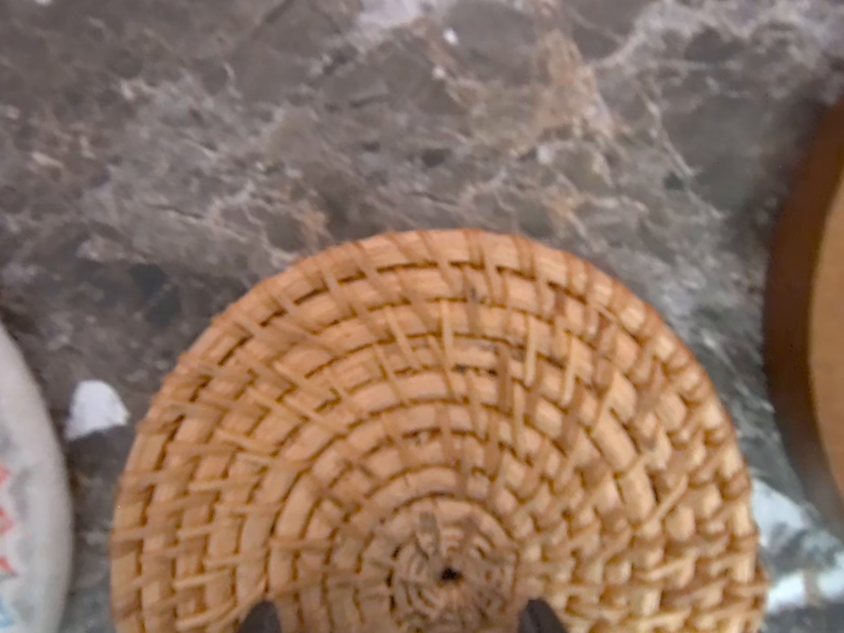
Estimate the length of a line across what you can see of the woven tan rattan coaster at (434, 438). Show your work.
Real size ≈ 10.0 cm
Edges: (112, 555), (748, 507)
Apparent size = √((748 − 112)² + (555 − 507)²) = 638 px
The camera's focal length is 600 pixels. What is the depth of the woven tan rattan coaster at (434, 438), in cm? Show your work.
Distance = focal length × real size / apparent size = 600 × 10.0 / 638 = 9.4 cm
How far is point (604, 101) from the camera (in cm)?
9.6
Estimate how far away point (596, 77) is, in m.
0.095
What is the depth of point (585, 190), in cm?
9.7
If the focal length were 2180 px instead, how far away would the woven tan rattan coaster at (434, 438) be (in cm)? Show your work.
Distance = focal length × real size / apparent size = 2180 × 10.0 / 638 = 34.2 cm
